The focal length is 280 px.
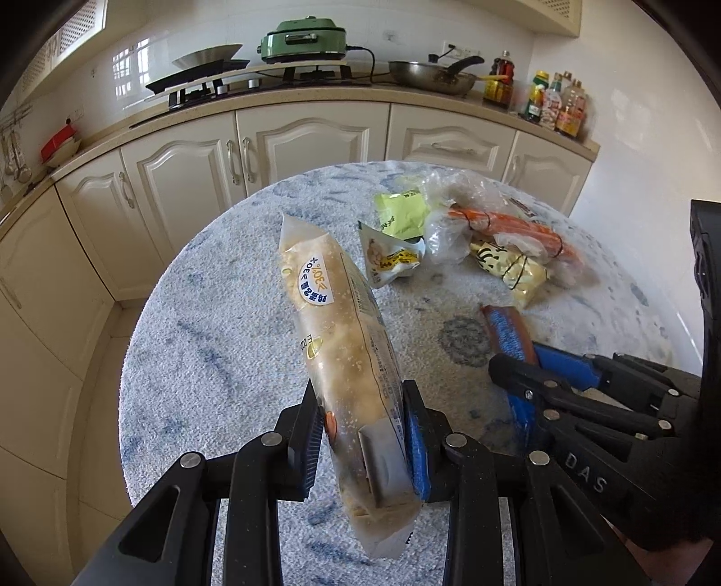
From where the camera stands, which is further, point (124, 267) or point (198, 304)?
point (124, 267)

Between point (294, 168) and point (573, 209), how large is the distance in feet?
3.501

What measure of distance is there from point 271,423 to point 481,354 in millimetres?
132

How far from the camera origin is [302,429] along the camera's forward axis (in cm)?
8.4

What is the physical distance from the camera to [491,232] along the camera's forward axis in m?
0.196

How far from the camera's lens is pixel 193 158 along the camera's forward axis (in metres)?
0.591

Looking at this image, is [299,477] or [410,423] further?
[410,423]

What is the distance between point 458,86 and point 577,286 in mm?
841

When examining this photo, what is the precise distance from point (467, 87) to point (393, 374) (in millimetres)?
1027

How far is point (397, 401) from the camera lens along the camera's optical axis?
9.9 cm

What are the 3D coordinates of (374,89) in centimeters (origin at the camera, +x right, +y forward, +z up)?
(3.1, 53.1, 56.1)

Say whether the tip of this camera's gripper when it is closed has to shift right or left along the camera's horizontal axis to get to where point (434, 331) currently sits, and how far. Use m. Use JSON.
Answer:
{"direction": "right", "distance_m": 0.047}

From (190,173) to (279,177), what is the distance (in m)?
0.274

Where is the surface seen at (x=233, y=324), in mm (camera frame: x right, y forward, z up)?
(-84, 170, -6)

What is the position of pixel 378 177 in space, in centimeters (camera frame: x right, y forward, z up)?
(2.1, 32.0, 17.1)

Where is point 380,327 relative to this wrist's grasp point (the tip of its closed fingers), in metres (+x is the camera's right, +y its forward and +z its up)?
(0.008, -0.016, 0.030)

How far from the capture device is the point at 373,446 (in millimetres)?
86

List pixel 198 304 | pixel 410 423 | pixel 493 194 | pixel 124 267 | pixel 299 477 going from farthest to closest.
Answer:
pixel 124 267 → pixel 493 194 → pixel 198 304 → pixel 410 423 → pixel 299 477

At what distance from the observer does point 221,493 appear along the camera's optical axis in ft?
0.203

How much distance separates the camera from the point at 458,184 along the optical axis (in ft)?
0.688

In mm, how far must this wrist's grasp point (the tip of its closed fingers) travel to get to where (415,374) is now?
40

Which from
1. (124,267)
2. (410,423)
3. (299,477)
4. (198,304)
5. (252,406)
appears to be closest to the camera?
(299,477)

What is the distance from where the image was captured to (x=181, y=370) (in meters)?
0.145

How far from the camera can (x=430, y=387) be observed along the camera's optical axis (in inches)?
5.97

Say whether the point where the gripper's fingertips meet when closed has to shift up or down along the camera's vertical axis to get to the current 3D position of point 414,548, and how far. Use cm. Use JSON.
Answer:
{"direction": "down", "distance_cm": 7.3}

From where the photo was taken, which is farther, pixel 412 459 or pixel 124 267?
pixel 124 267

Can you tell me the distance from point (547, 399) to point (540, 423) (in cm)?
2.3
